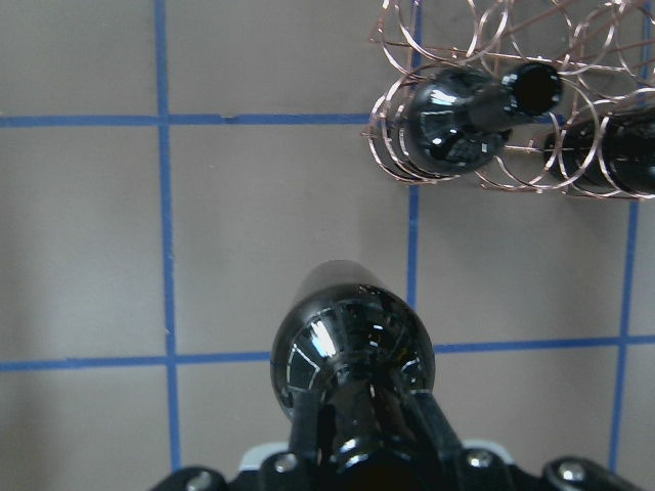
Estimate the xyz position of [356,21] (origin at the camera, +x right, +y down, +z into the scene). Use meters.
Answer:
(0.022, -0.210, 0.450)

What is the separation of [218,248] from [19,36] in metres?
0.262

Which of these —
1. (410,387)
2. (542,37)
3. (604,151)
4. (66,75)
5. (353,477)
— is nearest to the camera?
(353,477)

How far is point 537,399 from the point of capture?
51.2 centimetres

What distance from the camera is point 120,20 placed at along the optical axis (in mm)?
432

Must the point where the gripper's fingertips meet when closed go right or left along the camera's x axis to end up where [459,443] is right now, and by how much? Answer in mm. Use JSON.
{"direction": "right", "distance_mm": 21}

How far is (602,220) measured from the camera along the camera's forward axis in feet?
1.618

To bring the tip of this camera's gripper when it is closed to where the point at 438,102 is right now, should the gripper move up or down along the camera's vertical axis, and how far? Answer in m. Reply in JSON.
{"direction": "up", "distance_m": 0.148}

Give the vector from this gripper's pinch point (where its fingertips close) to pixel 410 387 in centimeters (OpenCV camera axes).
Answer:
(2.1, 0.0, 3.6)

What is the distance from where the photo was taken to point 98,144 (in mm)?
444

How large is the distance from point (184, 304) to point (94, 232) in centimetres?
10.9

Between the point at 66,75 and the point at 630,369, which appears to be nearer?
the point at 66,75

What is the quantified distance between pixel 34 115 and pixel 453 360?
47.5 centimetres

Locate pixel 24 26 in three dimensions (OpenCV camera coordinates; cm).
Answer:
(-28.1, -19.7, 42.6)

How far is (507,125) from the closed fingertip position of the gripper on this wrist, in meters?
0.158

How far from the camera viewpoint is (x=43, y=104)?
0.435 m

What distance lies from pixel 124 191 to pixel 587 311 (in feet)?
1.607

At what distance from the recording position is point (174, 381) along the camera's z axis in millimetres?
476

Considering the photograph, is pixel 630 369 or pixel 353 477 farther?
pixel 630 369

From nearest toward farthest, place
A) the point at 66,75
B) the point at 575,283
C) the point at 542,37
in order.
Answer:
the point at 66,75
the point at 542,37
the point at 575,283

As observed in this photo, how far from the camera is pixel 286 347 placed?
20.5cm

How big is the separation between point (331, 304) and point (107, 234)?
0.329 m

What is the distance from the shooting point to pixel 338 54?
45.2 cm

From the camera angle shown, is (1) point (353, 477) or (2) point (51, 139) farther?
(2) point (51, 139)

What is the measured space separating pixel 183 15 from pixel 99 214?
202 millimetres

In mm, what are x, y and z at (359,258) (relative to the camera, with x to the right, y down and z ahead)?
(26, 16, 477)

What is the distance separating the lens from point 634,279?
1.655ft
